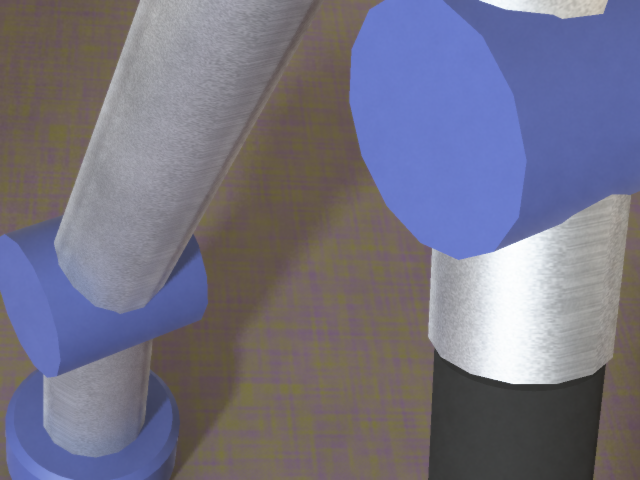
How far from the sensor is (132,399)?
1.941 ft

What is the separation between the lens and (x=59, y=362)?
1.718 feet

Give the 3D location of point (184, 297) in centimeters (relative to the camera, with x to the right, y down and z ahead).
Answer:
(-5.9, 2.5, 54.5)

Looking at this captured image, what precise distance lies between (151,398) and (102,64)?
31.5 centimetres

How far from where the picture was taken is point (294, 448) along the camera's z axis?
2.212ft

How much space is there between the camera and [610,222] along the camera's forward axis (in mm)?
309

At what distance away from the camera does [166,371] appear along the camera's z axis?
69.6 cm

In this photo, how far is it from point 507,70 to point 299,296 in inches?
19.22

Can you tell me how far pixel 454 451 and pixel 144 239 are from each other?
6.78 inches

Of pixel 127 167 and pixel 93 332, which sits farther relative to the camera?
pixel 93 332

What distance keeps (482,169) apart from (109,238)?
220mm

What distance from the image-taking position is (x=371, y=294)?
29.97 inches

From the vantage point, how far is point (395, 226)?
31.72 inches

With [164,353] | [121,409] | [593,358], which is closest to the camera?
[593,358]

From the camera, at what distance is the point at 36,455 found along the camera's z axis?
60.5cm

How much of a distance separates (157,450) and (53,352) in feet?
0.37

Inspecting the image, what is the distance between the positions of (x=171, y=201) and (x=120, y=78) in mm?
53

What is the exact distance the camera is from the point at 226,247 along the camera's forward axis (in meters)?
0.77

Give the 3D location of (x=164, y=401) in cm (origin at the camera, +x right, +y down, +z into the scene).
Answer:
(-7.9, 8.2, 63.9)

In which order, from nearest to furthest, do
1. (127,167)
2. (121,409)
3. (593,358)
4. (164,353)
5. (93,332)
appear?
1. (593,358)
2. (127,167)
3. (93,332)
4. (121,409)
5. (164,353)

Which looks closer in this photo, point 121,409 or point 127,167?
point 127,167

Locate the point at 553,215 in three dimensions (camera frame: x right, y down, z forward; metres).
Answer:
(0.054, -0.006, 0.293)

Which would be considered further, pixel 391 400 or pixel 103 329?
pixel 391 400
